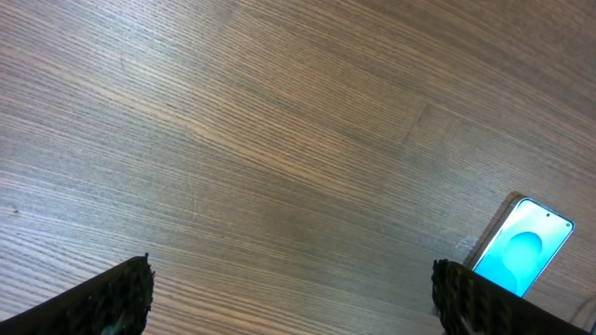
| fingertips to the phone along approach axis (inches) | 6.2 |
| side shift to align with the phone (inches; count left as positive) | -8.7 |
